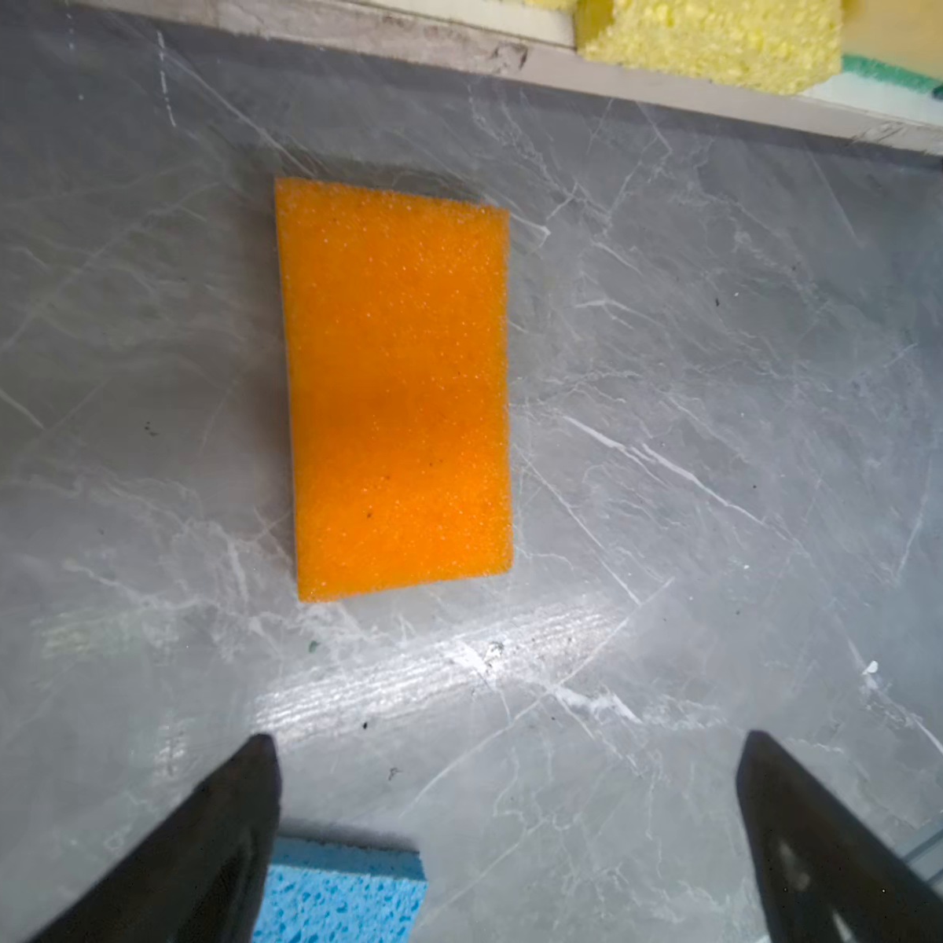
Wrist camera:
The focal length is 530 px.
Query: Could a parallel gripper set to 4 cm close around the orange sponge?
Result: no
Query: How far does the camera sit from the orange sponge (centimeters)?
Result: 16.4 cm
